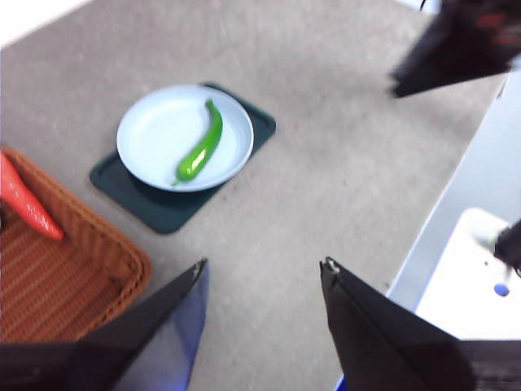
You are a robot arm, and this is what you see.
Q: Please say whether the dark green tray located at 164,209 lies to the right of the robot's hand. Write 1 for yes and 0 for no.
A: 0
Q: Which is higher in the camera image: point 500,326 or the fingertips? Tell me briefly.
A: In the camera image, the fingertips appear higher than point 500,326.
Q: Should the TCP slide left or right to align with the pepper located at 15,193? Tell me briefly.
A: The pepper located at 15,193? left.
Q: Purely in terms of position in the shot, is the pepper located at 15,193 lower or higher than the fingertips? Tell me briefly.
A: In the shot, the pepper located at 15,193 appears higher than the fingertips.
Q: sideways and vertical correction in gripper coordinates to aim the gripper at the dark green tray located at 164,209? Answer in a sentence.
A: It's 14.4 cm to the left and 12.7 cm down in the gripper's frame.
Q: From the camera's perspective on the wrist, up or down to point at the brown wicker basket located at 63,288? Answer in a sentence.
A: I'd say down.
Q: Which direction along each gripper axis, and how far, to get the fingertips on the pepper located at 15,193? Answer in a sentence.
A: In gripper coordinates, the offset from the fingertips to the pepper located at 15,193 is 30.6 cm to the left, 8.4 cm down and 31.0 cm forward.
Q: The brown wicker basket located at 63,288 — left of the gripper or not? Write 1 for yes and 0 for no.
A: 1
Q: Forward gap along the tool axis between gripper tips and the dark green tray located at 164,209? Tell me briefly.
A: 36.3 cm in the pointing direction.
